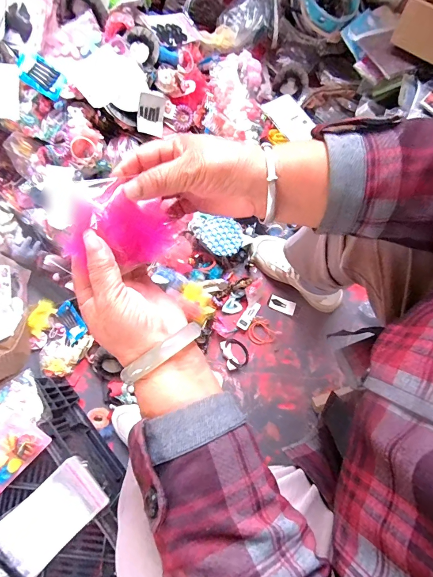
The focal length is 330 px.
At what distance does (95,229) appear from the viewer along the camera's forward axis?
26.3 centimetres

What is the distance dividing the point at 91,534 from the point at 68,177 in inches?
27.02

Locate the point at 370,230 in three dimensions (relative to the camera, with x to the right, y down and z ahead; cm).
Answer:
(13.5, -5.1, 29.2)

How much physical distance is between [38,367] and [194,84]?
0.749 meters

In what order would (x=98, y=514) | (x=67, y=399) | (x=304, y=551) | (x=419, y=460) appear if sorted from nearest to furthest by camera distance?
(x=419, y=460)
(x=304, y=551)
(x=98, y=514)
(x=67, y=399)

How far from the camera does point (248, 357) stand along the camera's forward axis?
2.512 feet

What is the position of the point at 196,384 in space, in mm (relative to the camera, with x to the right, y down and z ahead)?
(-15, 75, 261)

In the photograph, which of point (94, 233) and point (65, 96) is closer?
point (94, 233)

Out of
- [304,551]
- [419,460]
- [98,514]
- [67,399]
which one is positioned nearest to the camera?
[419,460]

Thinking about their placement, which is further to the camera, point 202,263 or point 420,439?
point 202,263

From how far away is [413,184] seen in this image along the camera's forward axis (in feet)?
0.861

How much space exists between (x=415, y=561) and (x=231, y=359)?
585 millimetres

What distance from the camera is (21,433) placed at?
542mm

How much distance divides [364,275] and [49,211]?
0.675 m

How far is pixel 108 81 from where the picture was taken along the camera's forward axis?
738 millimetres

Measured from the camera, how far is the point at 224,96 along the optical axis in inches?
30.19

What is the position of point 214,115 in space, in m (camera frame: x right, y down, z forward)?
(-0.005, -0.411, 0.790)

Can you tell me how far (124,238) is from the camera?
277 mm

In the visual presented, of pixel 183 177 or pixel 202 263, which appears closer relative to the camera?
pixel 183 177

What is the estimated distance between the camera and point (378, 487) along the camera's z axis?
0.222m

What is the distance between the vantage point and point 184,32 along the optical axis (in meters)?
0.837

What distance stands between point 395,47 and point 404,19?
2.12 inches

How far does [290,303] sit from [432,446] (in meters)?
0.601
